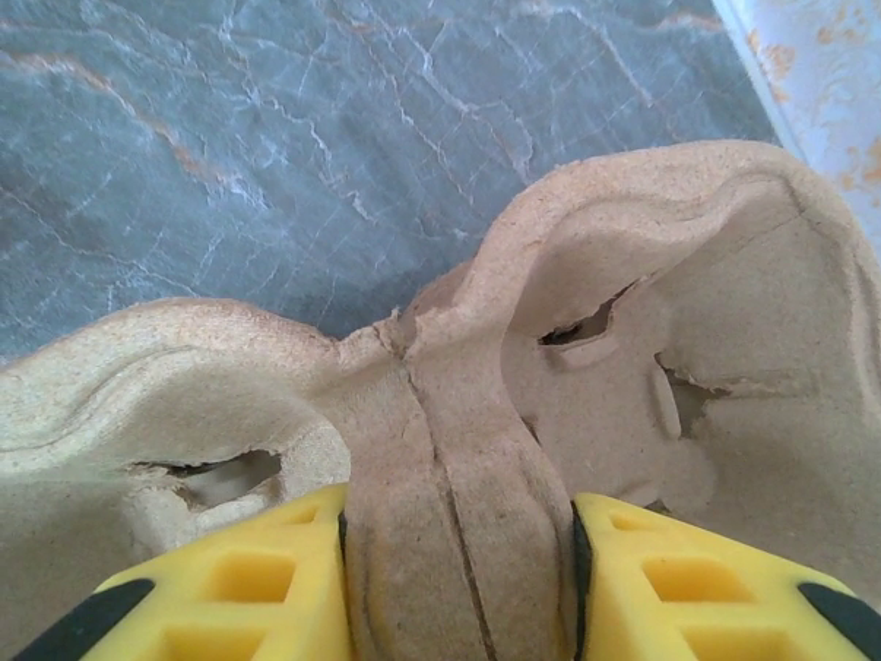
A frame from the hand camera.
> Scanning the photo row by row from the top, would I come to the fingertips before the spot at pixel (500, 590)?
yes
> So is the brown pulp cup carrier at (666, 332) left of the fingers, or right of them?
right
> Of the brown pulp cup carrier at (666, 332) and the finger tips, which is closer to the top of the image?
the brown pulp cup carrier at (666, 332)
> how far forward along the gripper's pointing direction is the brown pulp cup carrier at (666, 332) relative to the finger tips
~5.8 cm
